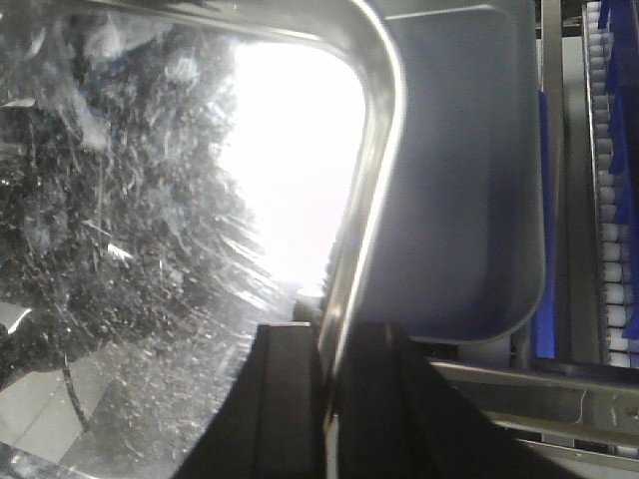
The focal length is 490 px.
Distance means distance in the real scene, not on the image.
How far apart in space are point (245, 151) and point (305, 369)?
10.7 centimetres

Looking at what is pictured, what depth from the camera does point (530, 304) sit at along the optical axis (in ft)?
0.70

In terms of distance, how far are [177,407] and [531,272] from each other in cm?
15.5

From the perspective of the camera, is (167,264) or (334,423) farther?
(167,264)

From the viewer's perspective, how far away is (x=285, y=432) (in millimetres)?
75

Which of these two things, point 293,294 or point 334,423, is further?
point 293,294

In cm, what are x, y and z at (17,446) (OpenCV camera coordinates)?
(-13.5, 10.0, 22.5)

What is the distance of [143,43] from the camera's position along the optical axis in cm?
18.3

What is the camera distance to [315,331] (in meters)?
0.10

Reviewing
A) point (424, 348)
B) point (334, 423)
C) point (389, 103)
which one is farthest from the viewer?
point (424, 348)

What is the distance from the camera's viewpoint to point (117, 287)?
0.19 meters

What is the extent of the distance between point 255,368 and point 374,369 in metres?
0.02

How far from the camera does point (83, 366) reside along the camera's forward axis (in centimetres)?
19.3

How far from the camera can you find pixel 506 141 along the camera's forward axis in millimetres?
275

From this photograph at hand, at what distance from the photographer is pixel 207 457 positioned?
0.07 m

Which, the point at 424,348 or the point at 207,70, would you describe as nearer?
the point at 207,70

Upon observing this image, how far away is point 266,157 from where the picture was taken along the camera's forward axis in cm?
17.9

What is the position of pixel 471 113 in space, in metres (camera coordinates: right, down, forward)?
(0.088, -0.064, 0.292)

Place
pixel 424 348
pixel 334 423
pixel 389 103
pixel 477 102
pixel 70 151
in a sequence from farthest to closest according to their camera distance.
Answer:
pixel 477 102, pixel 424 348, pixel 70 151, pixel 389 103, pixel 334 423

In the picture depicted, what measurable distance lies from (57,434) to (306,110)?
172 millimetres

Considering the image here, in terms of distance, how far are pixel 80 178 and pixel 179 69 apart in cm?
5.7

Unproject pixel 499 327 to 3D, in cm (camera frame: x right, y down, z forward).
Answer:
(8.0, 4.7, 22.4)

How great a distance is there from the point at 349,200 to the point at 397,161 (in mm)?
135
